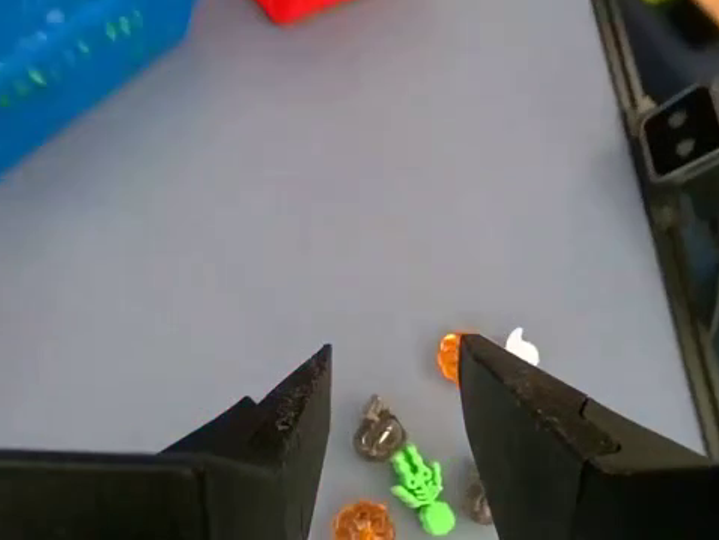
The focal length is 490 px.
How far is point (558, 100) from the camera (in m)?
0.297
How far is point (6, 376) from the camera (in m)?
0.177
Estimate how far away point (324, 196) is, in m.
0.234
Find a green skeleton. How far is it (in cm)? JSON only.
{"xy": [421, 488], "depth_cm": 18.9}
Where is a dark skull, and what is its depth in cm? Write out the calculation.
Location: (378, 432)
Edge pixels: (355, 448), (394, 415)
Size in pixels = √((394 - 355)² + (448 - 415)²) = 51 px
Actual size ≈ 2.0 cm
Distance = focal length · actual size / size in pixels = 490 · 2.0 / 51 = 19.2 cm
